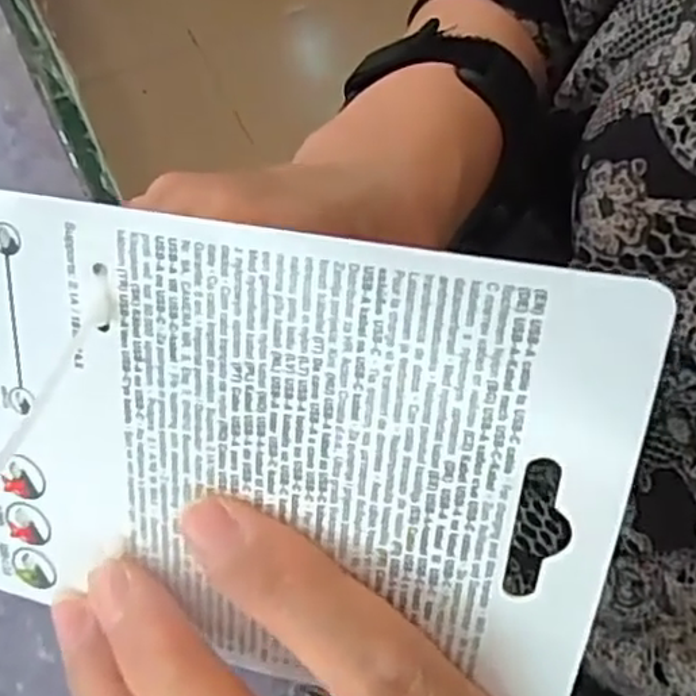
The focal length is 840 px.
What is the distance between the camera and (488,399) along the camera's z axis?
14.4 centimetres

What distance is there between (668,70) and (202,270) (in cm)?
14.8

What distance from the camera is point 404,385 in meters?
0.15

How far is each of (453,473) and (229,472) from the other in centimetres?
4.3

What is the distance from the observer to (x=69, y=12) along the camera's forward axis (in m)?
1.25

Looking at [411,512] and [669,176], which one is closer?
[411,512]

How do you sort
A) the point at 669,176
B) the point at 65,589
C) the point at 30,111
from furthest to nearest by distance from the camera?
1. the point at 30,111
2. the point at 669,176
3. the point at 65,589

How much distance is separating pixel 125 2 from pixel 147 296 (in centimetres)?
133.8

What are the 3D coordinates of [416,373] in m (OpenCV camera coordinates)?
(0.011, 0.004, 0.145)

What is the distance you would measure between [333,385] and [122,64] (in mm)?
1270

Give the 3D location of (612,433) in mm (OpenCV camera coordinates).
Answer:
(43, 14, 143)

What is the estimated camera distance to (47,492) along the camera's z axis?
0.586 feet

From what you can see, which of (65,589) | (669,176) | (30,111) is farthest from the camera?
(30,111)

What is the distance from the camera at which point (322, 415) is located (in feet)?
0.50

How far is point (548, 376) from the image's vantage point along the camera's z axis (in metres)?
0.14

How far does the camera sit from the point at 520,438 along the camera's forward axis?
0.15 meters

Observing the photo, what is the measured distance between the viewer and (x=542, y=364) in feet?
0.46

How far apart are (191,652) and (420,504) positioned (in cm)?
5.4

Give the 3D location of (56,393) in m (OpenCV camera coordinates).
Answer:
(-0.059, 0.009, 0.165)

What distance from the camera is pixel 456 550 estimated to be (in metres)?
0.16

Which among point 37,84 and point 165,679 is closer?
point 165,679

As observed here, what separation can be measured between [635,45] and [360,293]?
0.16 m

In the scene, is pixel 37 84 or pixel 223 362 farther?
pixel 37 84
